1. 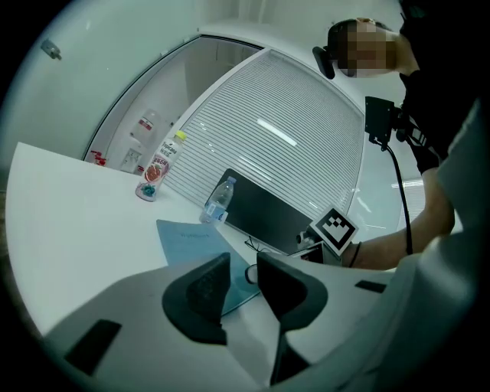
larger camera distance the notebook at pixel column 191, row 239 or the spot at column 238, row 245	the spot at column 238, row 245
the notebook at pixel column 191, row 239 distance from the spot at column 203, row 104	791 millimeters
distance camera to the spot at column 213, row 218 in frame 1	385 millimeters
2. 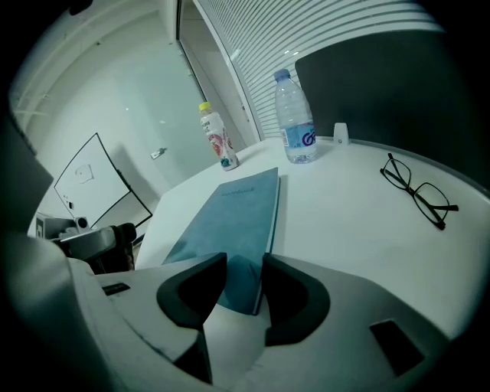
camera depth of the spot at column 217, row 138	309 millimeters
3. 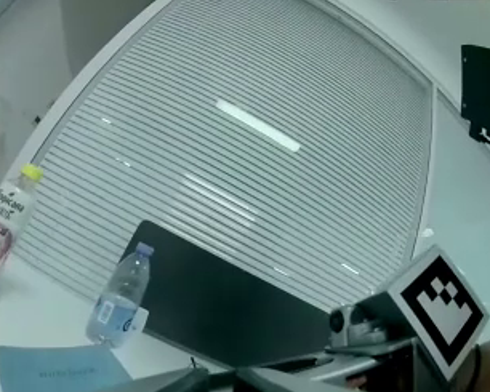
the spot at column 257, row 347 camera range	527 millimeters
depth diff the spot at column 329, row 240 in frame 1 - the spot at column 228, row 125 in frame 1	-494 millimeters
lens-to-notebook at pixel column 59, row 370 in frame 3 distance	175 millimeters
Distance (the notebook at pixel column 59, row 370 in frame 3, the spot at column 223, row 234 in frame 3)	503 millimeters
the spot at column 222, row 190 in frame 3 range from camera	684 millimeters
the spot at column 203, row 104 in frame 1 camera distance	608 millimeters
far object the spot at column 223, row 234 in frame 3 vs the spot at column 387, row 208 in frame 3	the spot at column 387, row 208 in frame 3
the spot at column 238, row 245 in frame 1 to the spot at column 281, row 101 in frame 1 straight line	939 millimeters
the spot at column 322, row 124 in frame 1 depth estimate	696 millimeters
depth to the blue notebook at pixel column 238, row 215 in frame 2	150 millimeters
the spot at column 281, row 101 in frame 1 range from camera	670 millimeters
